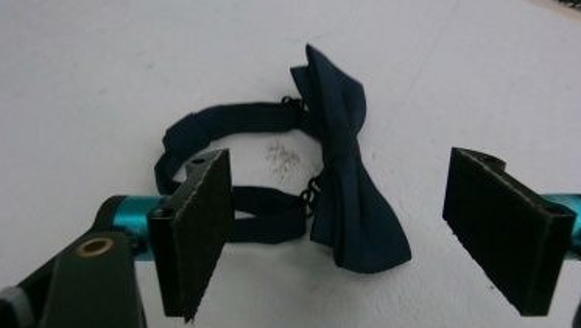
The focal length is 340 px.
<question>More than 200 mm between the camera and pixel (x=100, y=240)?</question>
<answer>No</answer>
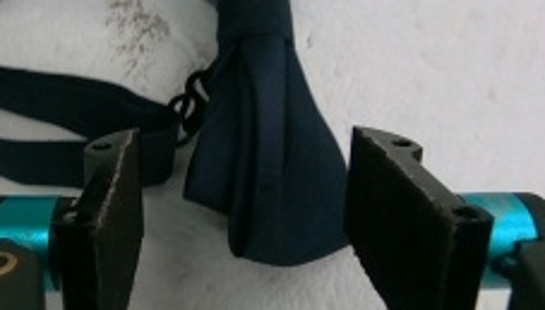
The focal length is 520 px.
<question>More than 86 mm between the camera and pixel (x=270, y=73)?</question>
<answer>Yes</answer>
